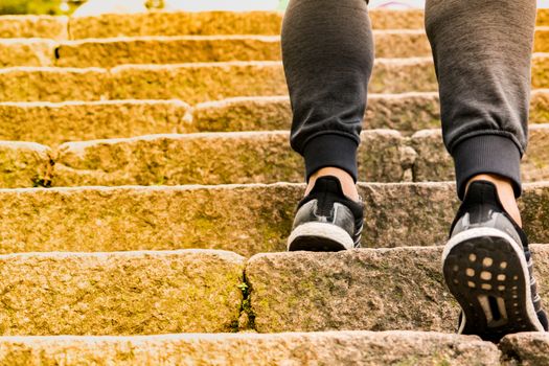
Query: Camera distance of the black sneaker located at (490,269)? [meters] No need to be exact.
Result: 1.5
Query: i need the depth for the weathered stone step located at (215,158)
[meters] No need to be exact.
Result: 2.3
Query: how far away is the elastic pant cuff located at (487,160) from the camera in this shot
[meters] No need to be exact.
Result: 1.5
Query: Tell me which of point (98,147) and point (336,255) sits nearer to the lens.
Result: point (336,255)
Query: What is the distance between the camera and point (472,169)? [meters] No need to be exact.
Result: 1.6
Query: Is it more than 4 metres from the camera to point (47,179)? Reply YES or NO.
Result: NO
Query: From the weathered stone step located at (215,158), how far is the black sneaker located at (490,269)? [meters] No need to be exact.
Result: 0.9
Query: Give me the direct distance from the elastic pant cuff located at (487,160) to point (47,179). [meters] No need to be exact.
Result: 1.1
